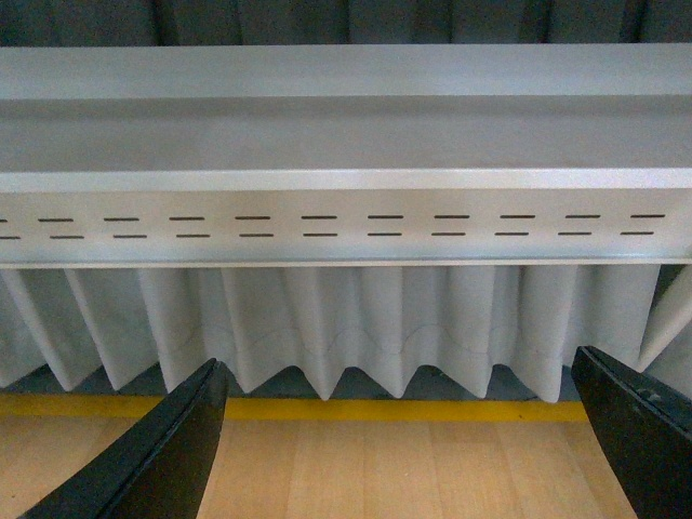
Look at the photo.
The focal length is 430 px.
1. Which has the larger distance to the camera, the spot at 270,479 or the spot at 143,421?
spot at 270,479
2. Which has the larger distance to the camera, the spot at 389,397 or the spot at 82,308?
spot at 389,397
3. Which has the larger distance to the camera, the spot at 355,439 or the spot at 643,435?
spot at 355,439
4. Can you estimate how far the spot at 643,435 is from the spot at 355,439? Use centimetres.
74.9
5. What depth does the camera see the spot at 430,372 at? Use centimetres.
85.0
